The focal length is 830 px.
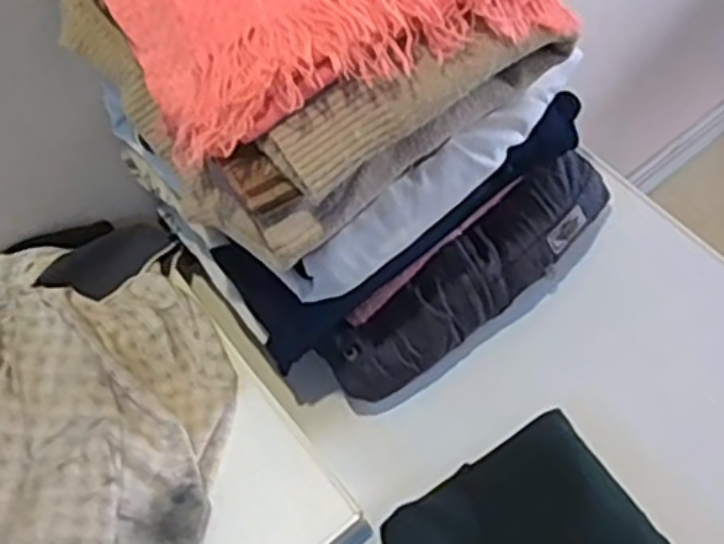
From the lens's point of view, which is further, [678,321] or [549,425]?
[678,321]

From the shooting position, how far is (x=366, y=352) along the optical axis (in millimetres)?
666

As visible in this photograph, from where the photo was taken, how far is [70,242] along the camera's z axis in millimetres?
692

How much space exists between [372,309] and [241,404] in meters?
0.128

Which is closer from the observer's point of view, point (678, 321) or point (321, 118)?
point (321, 118)

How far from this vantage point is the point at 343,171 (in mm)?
470

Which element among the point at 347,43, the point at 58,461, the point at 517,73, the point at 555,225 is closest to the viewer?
the point at 347,43

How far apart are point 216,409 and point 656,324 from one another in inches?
15.86

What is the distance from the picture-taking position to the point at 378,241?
564 mm

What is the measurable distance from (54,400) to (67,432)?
0.029 m

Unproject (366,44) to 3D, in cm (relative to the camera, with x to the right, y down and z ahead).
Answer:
(0.2, -12.4, 44.5)

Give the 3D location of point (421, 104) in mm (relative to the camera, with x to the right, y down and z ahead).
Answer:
(34, -97, 473)

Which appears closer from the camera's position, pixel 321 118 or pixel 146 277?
pixel 321 118

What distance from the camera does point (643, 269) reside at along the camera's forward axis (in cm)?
77.3

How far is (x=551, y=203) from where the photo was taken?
70.3 centimetres

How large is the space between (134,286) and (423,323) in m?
0.245

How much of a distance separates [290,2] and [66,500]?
0.382m

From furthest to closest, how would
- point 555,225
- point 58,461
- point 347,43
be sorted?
point 555,225
point 58,461
point 347,43

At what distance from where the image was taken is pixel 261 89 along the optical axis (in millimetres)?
449

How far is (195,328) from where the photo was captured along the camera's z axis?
698 mm

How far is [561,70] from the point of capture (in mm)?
624

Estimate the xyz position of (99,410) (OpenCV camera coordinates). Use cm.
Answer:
(-19.7, 10.3, 62.8)

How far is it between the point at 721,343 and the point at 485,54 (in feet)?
1.324
